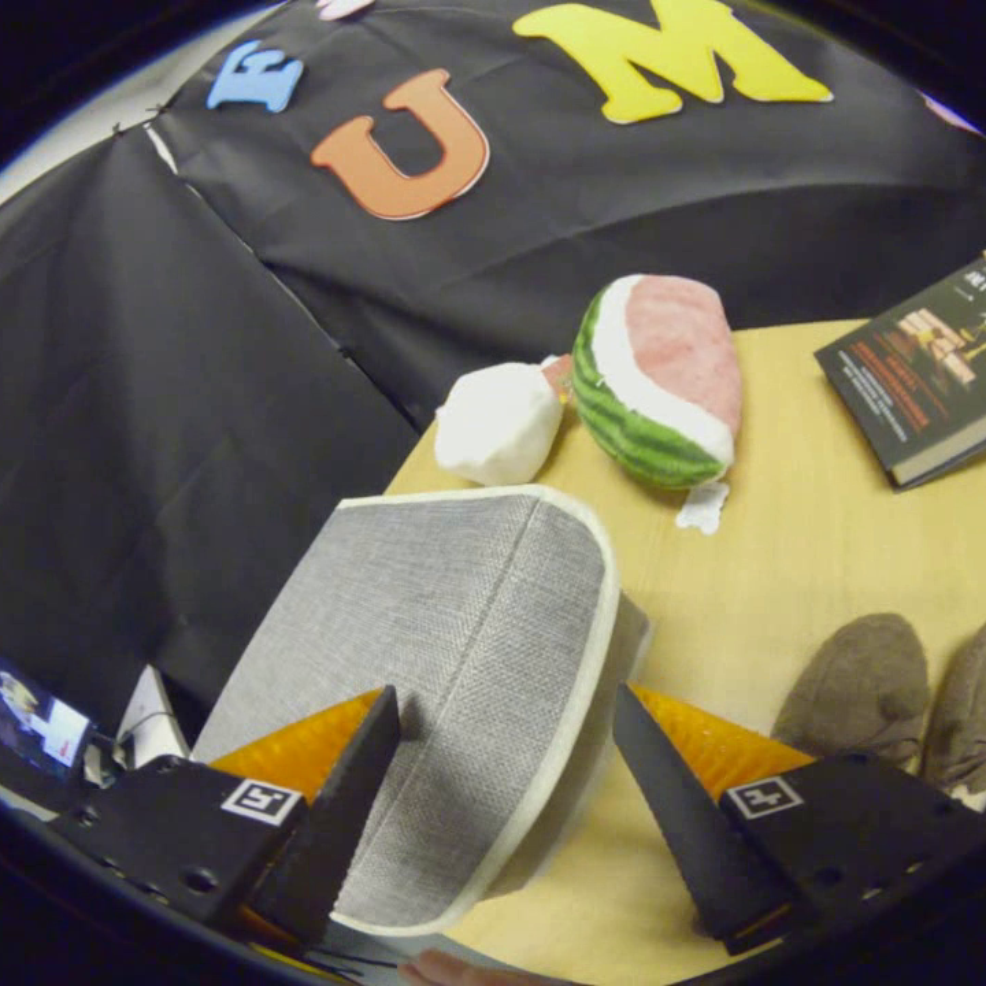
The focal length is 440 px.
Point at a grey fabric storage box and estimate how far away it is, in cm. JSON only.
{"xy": [453, 644], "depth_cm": 15.9}
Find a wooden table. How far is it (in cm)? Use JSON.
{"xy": [834, 547], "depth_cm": 25.3}
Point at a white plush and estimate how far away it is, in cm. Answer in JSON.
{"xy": [496, 421], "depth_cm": 43.5}
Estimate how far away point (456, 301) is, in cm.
72.1
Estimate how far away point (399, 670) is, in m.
0.163
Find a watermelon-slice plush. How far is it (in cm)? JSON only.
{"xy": [663, 382], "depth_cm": 30.8}
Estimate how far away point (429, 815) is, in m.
0.113
